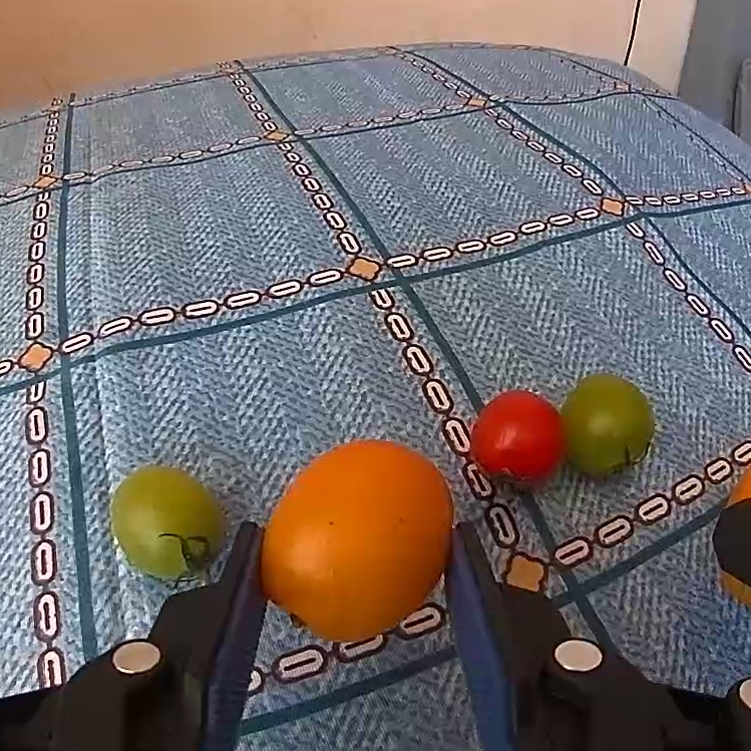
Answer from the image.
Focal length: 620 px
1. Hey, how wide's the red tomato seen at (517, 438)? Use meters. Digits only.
0.026
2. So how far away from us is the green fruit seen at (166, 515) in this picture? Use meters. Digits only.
0.136
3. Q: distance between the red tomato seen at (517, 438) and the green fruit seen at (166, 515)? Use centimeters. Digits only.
9.1
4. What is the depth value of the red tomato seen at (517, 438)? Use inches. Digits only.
6.3
